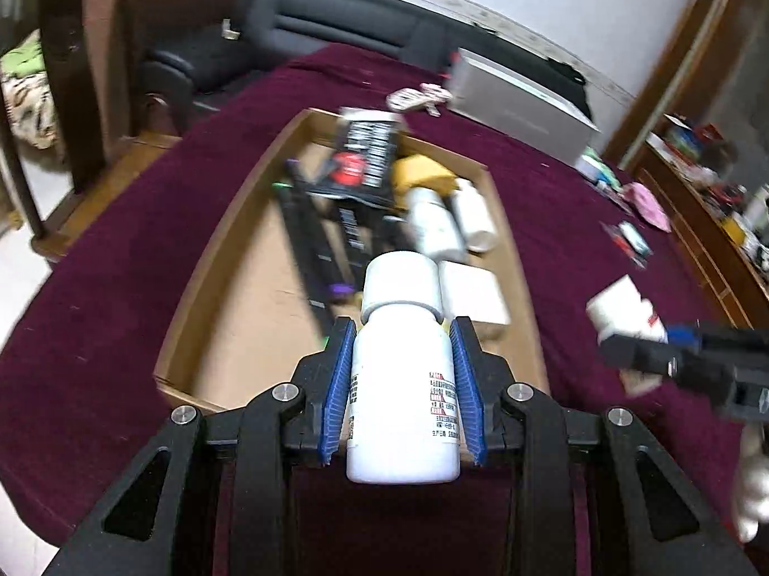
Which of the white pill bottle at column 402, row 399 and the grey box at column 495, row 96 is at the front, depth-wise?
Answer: the white pill bottle
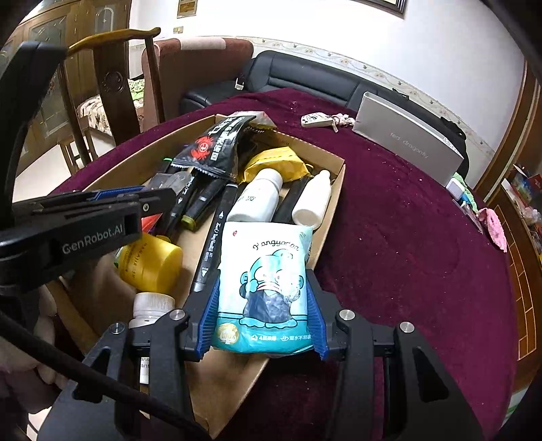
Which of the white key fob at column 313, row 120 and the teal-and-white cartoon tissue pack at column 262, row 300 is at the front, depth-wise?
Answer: the teal-and-white cartoon tissue pack
